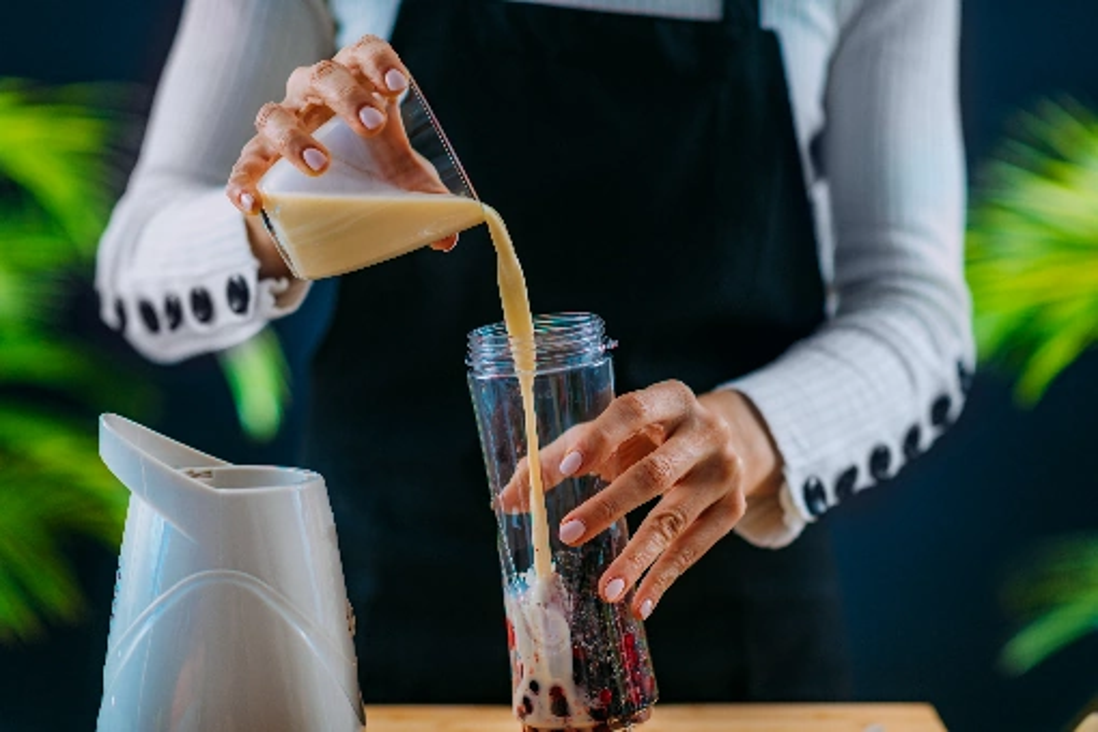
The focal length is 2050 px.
Which is at less depth: the glass pitcher at (x=369, y=194) or the spot at pixel (x=969, y=597)?
A) the spot at pixel (x=969, y=597)
B) the glass pitcher at (x=369, y=194)
B
Which is at less depth: the spot at pixel (x=308, y=623) or the spot at pixel (x=1058, y=407)?
A) the spot at pixel (x=308, y=623)
B) the spot at pixel (x=1058, y=407)
A
The spot at pixel (x=1081, y=487) is how far from the camera?
A) 2.53m
B) 1.31m
B
How far is it from the glass pitcher at (x=369, y=194) over to the spot at pixel (x=969, y=597)?
A) 0.57m
B) 1.01m
A
how far apart the spot at pixel (x=1058, y=407) and the spot at pixel (x=308, y=623)
A) 0.61m
B) 0.35m
A
